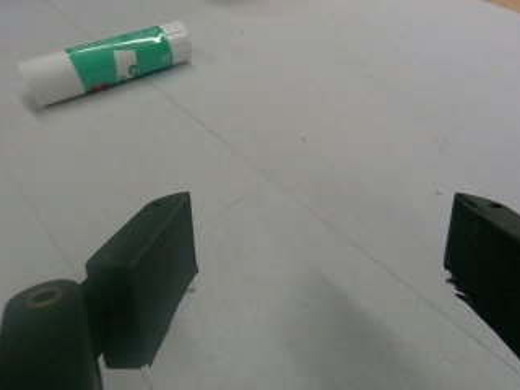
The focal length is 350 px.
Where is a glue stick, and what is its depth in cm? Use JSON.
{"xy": [103, 62], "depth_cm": 20.4}
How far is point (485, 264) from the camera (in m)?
0.08
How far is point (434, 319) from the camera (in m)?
0.14
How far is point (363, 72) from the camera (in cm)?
24.3
